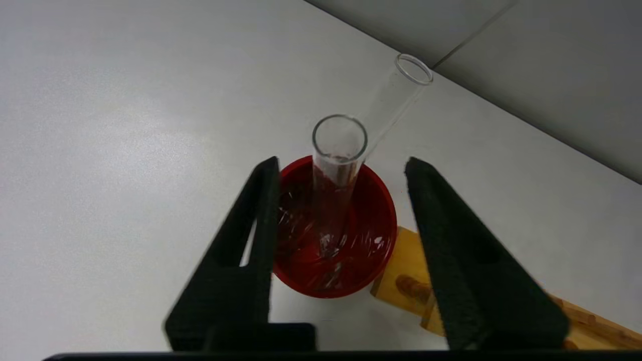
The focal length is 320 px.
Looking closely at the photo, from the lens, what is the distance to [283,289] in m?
0.270

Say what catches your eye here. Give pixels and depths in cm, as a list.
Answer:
- cup [371, 250]: 20.7 cm

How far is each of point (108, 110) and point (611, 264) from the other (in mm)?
504

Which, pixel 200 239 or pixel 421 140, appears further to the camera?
pixel 421 140

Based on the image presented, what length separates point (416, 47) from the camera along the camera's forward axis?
1.044 feet

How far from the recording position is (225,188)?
27.3 cm

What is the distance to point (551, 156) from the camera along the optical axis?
1.111ft

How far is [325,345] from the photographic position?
10.52 inches

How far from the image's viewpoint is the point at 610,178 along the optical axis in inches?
13.80

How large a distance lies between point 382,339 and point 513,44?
0.892 ft

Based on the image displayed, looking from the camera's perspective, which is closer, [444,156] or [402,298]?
[402,298]

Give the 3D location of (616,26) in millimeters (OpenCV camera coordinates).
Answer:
(204, -104, 220)

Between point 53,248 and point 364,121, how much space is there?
0.893 feet

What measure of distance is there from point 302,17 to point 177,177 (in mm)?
187

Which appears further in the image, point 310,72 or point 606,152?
point 606,152

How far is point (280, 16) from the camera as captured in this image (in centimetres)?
30.4

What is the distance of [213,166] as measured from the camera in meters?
0.274

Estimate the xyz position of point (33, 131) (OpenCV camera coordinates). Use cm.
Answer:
(-22.2, -3.6, 25.1)
